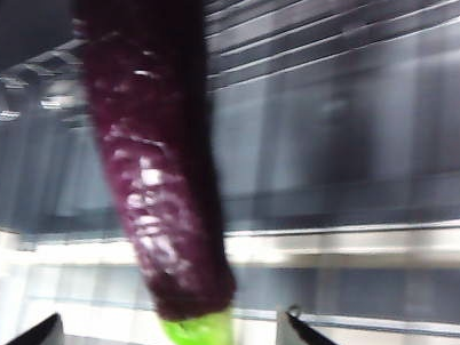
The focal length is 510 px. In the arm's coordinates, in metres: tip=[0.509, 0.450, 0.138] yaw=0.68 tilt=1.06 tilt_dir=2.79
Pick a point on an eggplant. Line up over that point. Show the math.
Eggplant: at (139, 19)
Spot straight below the gripper: (202, 335)
Error right in the picture: about 0.018 m (measured in the arm's xy plane; from this camera angle, the point appears left of the landing spot)
Error up in the picture: about 0.069 m
Picture right, in the arm's axes = (cos(yaw), sin(yaw)) = (cos(0.68), sin(0.68)) = (0.778, 0.629)
Picture up, in the arm's axes = (-sin(yaw), cos(yaw)) = (-0.629, 0.778)
Move = error right * picture right + error up * picture up = 0.018 * (0.778, 0.629) + 0.069 * (-0.629, 0.778) = (-0.029, 0.065) m
Goal = tip + move = (0.509, 0.450) + (-0.029, 0.065) = (0.480, 0.515) m
Distance to move = sqrt((-0.029)^2 + 0.065^2) = 0.071 m
Lined up before moving (within 0.02 m)? 0.071 >= 0.02, so no
